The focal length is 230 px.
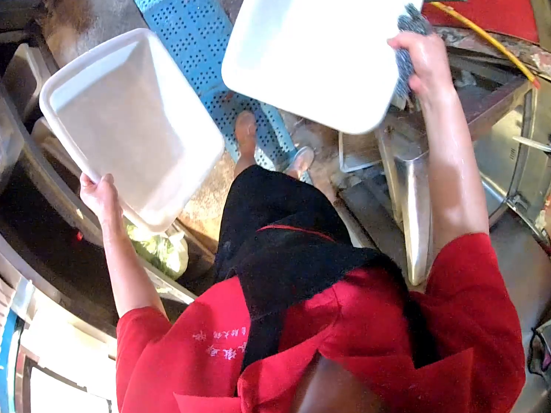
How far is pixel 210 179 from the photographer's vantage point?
1.132 meters

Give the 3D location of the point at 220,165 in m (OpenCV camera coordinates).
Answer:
(-0.273, -0.204, 1.100)

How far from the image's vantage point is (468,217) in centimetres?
20.9

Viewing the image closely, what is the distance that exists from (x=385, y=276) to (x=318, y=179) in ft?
3.358

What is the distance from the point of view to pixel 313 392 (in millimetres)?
134

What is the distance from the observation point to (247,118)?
94.3cm

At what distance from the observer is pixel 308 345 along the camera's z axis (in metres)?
0.142

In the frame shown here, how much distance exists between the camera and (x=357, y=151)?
110.7cm

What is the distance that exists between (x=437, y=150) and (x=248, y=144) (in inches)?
33.37

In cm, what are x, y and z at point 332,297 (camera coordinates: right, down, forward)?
(5.4, 8.8, 20.1)

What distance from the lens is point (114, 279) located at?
287mm

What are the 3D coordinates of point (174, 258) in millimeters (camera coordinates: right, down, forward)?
(-469, 245, 964)

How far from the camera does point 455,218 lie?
0.217 m

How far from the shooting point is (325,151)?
1168mm
